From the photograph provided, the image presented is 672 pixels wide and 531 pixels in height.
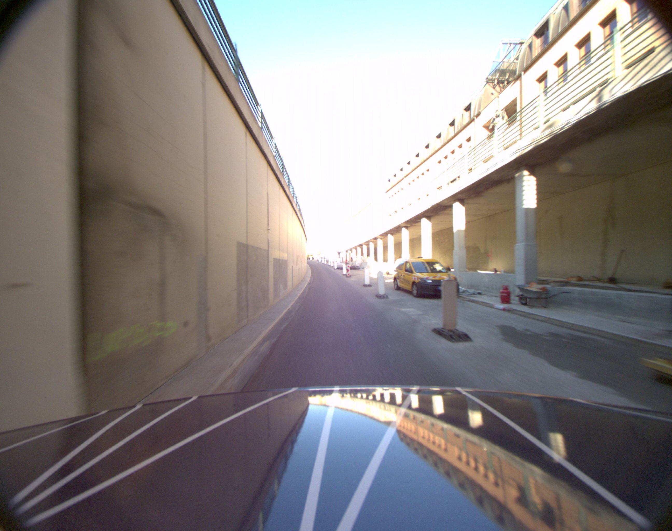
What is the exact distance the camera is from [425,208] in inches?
587

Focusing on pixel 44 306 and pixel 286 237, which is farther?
pixel 286 237

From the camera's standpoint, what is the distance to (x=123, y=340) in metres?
2.41

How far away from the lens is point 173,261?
10.5ft

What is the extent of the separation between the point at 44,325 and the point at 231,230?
3554 mm

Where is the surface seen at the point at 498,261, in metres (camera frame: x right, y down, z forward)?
(10.86, -0.44, 15.84)

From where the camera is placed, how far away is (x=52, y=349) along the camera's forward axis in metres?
1.82

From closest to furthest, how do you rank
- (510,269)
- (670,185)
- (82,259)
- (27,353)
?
(27,353)
(82,259)
(670,185)
(510,269)

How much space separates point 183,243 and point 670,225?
14216mm

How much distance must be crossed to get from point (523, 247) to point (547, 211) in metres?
6.64

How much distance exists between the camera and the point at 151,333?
2.80 m

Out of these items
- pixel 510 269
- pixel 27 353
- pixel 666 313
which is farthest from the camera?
pixel 510 269

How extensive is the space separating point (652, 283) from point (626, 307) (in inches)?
219

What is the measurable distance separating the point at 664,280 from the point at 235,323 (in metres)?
13.8

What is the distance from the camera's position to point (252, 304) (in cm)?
642

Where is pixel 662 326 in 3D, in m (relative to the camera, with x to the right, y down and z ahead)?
(6.57, 1.17, 4.76)

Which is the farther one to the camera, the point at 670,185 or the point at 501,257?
the point at 501,257

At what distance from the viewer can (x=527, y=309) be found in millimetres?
7393

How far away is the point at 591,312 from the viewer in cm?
610

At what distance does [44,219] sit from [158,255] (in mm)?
1150

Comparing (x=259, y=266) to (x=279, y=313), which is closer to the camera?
(x=259, y=266)

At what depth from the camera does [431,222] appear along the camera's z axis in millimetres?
18934

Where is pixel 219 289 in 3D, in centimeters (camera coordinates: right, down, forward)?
(-226, 41, 454)
